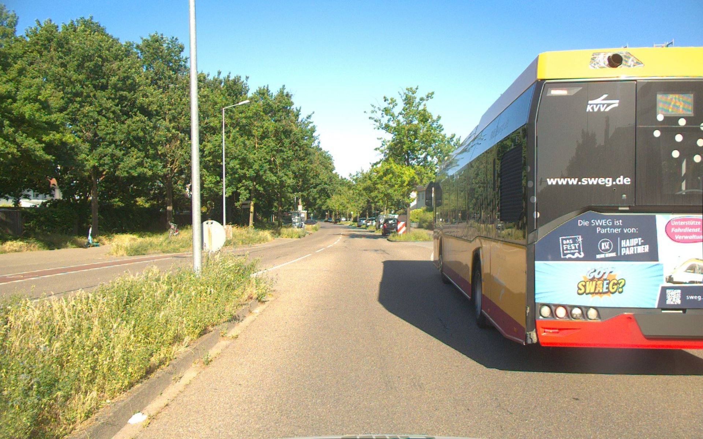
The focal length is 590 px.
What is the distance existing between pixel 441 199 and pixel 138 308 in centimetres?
1143

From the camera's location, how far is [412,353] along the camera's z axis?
687 cm

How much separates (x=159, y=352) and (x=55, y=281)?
45.3 feet

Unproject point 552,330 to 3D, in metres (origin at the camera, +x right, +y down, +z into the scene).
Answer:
(1.73, 0.97, 5.25)

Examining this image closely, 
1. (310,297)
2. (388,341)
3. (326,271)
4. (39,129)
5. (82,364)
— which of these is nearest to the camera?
(82,364)

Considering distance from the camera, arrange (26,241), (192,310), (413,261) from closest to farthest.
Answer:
(192,310), (413,261), (26,241)

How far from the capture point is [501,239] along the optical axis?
7.02 m

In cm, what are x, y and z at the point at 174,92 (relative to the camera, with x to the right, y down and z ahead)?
(-1485, -960, 4813)

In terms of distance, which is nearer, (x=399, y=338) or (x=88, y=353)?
(x=88, y=353)

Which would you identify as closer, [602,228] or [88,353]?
[88,353]

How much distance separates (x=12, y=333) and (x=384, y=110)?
1523 inches

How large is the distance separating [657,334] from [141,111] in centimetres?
3916

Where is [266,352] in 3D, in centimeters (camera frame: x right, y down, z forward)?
(-107, 154, 698)

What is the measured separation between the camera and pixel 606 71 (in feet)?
17.1

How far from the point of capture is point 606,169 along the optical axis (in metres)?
5.17

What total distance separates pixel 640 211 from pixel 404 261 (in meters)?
16.7

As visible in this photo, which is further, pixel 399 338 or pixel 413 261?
pixel 413 261

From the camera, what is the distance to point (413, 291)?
502 inches

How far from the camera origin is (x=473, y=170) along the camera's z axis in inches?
374

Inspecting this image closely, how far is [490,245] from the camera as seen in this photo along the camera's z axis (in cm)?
775

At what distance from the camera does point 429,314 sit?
31.9ft

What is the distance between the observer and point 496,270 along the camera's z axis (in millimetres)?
7309

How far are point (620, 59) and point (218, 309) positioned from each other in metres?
5.57
